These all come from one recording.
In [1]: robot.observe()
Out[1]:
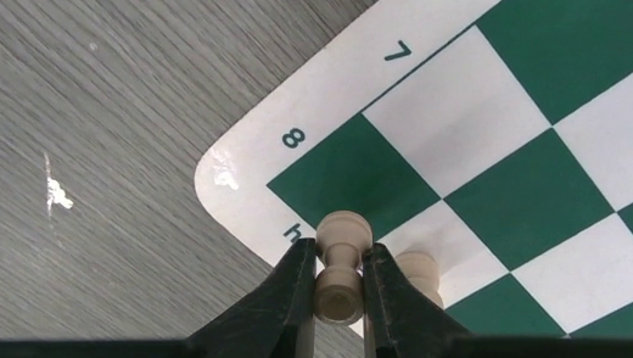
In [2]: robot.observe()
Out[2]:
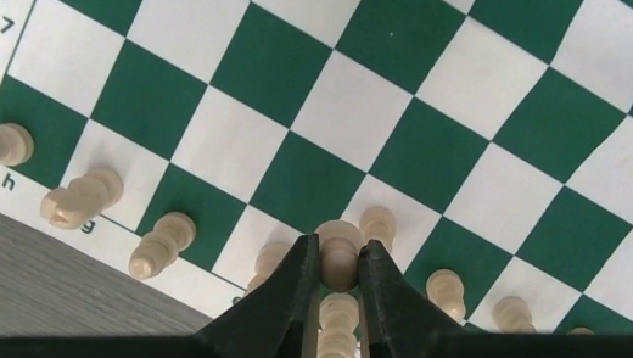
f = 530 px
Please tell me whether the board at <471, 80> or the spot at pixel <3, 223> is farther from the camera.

The spot at pixel <3, 223> is more distant.

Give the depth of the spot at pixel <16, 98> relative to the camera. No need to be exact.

The depth is 9 inches.

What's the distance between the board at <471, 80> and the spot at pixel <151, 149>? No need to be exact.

Straight line: 5 inches.

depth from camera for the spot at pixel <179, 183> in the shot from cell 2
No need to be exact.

Depth: 9 inches.

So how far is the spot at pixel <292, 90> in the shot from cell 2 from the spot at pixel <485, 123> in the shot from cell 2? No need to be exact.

About 3 inches apart.

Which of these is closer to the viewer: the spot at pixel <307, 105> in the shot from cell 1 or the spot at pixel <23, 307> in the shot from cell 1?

That's the spot at pixel <307, 105> in the shot from cell 1.

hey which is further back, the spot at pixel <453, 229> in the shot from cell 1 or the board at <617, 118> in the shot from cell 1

The spot at pixel <453, 229> in the shot from cell 1, by depth.

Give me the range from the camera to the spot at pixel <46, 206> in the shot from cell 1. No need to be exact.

About 7 inches from the camera.

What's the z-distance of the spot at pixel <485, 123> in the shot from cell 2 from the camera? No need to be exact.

I'd say 8 inches.

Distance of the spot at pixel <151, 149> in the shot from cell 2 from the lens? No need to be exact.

I'd estimate 9 inches.

